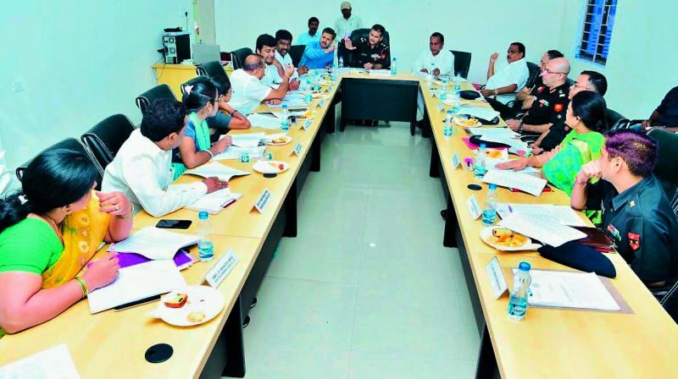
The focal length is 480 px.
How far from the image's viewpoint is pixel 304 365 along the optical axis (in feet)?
6.95

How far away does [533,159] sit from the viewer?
8.82 ft

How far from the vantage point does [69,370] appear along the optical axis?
1.19 m

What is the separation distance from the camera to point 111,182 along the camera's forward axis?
84.8 inches

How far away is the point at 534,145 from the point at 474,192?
123cm

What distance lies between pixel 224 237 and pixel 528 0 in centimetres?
700

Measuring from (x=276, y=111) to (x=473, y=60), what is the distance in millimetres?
4773

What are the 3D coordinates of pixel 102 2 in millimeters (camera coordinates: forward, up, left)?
(4895, 1899, 2398)

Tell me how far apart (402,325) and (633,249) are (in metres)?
1.08

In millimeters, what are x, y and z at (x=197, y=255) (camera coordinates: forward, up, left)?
(1738, -240, 509)

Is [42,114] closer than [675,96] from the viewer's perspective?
No

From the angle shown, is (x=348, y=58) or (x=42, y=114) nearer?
(x=42, y=114)

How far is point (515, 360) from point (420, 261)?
5.56 ft

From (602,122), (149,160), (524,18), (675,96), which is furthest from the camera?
(524,18)

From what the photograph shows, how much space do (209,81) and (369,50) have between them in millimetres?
3584

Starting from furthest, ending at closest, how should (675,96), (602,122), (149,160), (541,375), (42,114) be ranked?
(42,114)
(675,96)
(602,122)
(149,160)
(541,375)

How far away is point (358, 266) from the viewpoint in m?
2.93

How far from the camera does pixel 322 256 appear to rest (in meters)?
3.02

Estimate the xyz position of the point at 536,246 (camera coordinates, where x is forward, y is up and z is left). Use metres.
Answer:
(1.84, -0.22, -0.76)

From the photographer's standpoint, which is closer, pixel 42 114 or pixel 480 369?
pixel 480 369

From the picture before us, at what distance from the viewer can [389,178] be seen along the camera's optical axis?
4.32m

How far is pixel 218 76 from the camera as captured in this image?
436cm

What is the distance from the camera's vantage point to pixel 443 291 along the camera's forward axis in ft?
8.83
